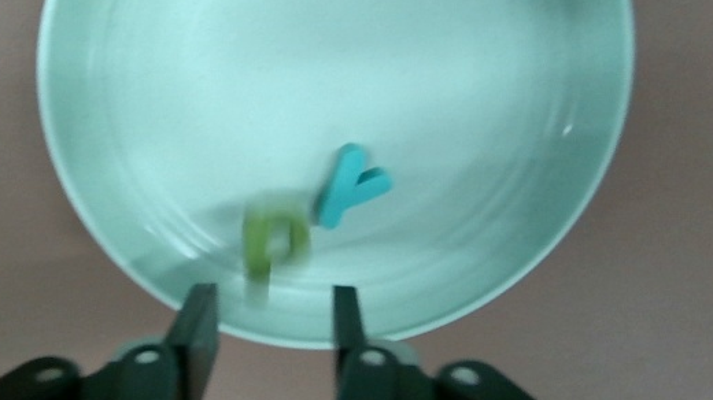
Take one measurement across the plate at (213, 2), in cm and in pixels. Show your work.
Actual size ≈ 19.6 cm
Opposite edges: (37, 71), (631, 71)
Size in the image = 631 − 37 = 594 px
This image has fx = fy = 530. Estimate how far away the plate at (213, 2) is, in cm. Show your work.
Distance from the camera = focal length × actual size / size in the image = 530 × 19.6 / 594 = 17.5 cm
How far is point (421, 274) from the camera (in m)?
0.218
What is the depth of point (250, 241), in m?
0.205
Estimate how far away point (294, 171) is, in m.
0.206
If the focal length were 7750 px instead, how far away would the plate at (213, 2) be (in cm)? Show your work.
Distance from the camera = focal length × actual size / size in the image = 7750 × 19.6 / 594 = 255.7 cm
